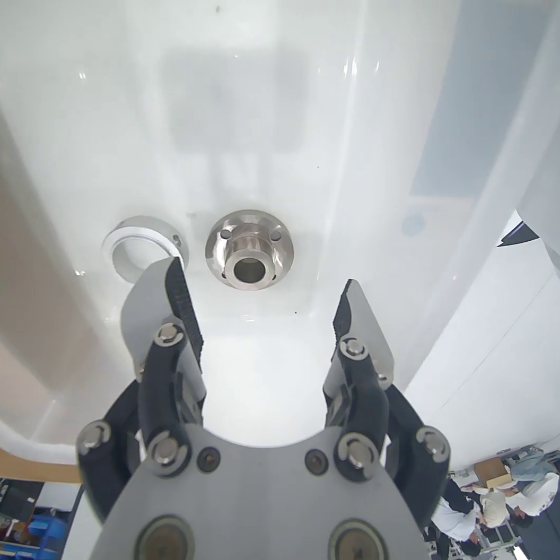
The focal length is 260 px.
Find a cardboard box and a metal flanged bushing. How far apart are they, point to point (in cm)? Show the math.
Cardboard box: pixel (493, 475), depth: about 251.3 cm
Metal flanged bushing: pixel (250, 250), depth: about 14.3 cm
Gap in the image plane: about 331.7 cm
Depth gap = 251.3 - 14.3 = 237.0 cm
Total distance = sqrt(gap in the image plane^2 + depth gap^2) = sqrt(331.7^2 + 237.0^2) = 407.7 cm
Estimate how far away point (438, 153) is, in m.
0.14
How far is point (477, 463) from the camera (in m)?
2.75
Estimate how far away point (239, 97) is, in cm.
11.8
